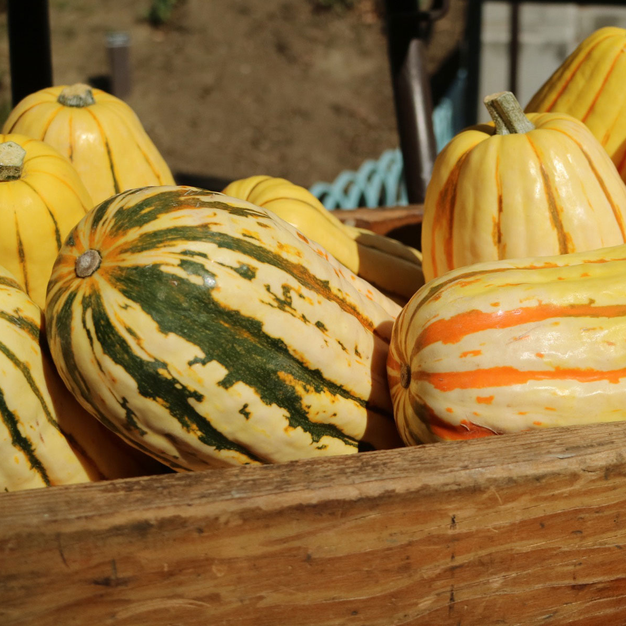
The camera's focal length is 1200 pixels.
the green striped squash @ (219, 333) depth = 40.9 cm
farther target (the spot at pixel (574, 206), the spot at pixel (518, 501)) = the spot at pixel (574, 206)
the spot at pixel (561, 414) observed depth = 41.0 cm
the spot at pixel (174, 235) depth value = 41.8 cm
